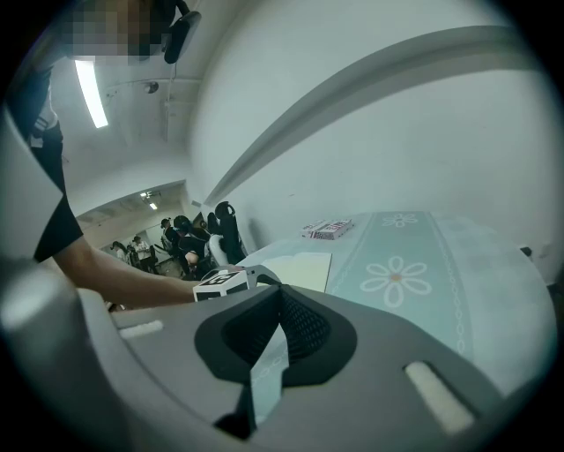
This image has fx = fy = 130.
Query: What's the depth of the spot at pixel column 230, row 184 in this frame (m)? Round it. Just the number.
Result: 1.72
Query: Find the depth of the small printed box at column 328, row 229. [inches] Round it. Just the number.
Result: 24
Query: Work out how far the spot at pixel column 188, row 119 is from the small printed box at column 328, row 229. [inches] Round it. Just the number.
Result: 125
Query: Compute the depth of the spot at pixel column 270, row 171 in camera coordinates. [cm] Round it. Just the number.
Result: 115
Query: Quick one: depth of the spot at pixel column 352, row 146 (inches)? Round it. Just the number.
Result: 25
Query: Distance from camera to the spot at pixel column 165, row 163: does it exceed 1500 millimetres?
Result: Yes
